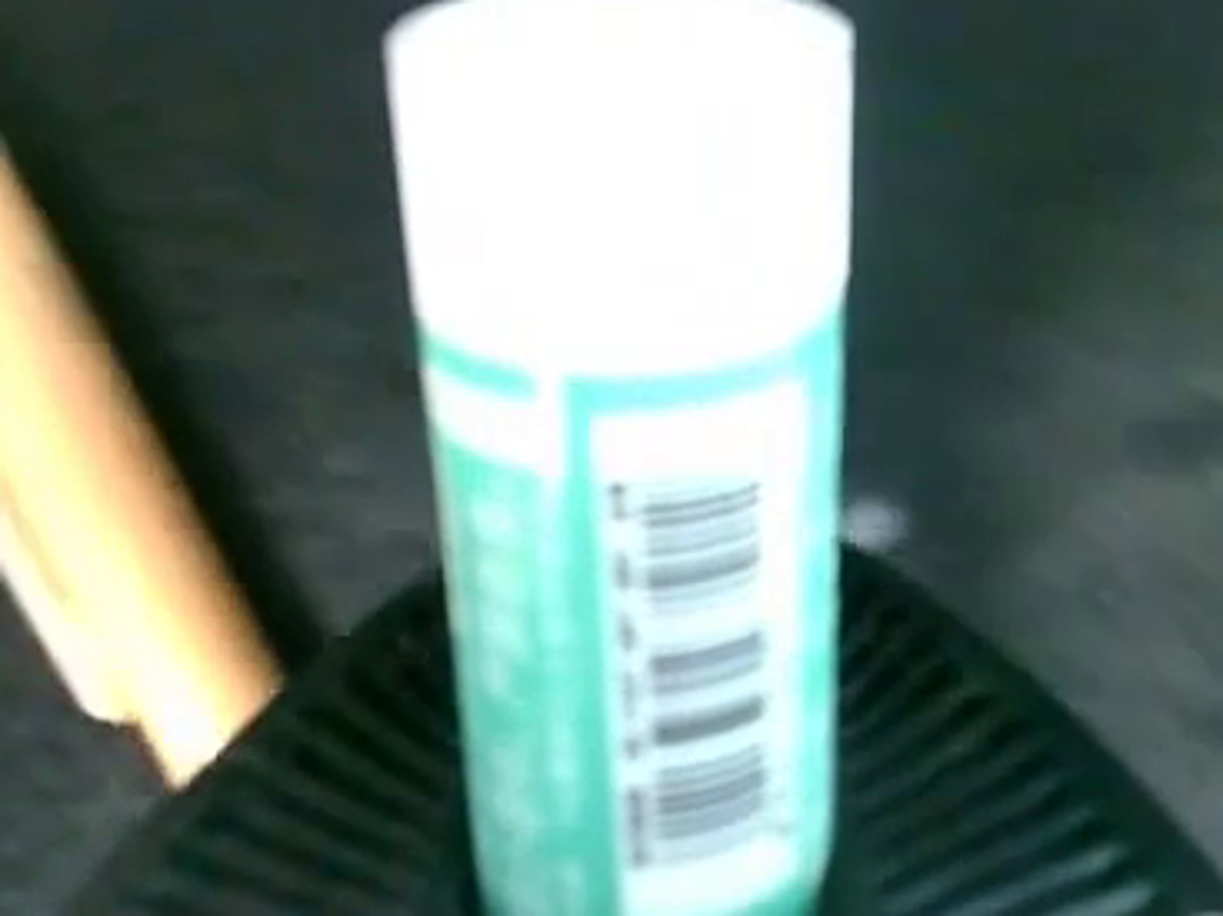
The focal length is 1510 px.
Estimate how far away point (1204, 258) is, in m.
0.160
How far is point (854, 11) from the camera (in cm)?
14.6
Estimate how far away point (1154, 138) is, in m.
0.156
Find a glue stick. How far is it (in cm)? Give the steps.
Position in the image: (644, 418)
Edge pixels: (444, 547), (834, 547)
Size in the image = 834 − 444 = 390 px
Real size ≈ 2.2 cm
Depth = focal length × real size / size in the image = 1510 × 2.2 / 390 = 8.5 cm
